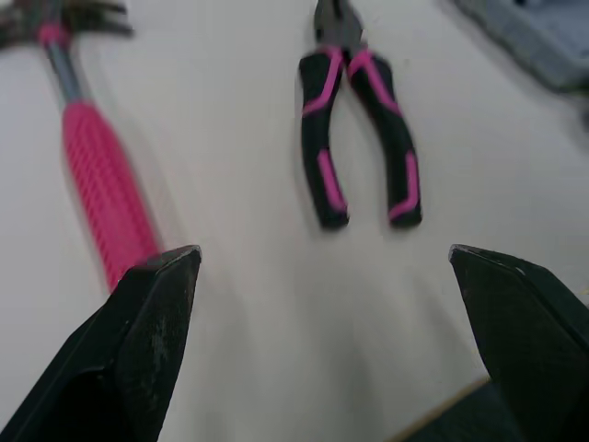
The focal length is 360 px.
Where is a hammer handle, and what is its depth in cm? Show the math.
Location: (98, 183)
Endpoints: (81, 200), (135, 182)
Apparent size = sqrt((135 - 81)^2 + (200 - 182)^2) = 57 px
Actual size ≈ 2.1 cm
Distance from the camera = focal length * actual size / apparent size = 360 * 2.1 / 57 = 13.3 cm
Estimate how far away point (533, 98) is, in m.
0.20
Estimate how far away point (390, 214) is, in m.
0.16
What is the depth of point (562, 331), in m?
0.06
